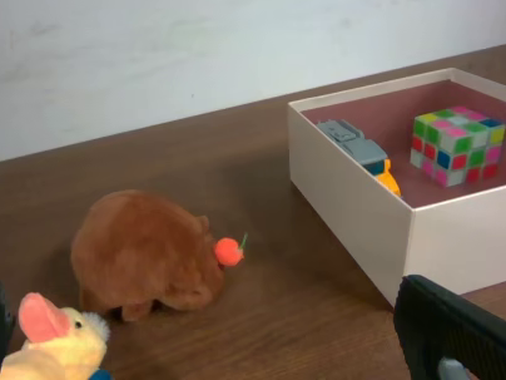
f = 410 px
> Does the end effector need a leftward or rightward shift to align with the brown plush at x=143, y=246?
Left.
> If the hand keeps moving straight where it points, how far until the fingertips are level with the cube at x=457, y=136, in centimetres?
27.7 centimetres.
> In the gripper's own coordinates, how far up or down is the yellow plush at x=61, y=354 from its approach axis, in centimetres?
Down by 14.0 centimetres.
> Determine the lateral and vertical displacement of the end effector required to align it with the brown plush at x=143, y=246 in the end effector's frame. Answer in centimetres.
Left by 4.4 centimetres, down by 10.9 centimetres.
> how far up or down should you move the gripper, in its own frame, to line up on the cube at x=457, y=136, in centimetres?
Down by 7.8 centimetres.
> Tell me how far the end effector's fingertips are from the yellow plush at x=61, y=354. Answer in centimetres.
18.8 centimetres.
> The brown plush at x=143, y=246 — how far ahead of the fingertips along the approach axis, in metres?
0.156 metres.
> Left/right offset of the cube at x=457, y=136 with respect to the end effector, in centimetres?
Right by 23.4 centimetres.
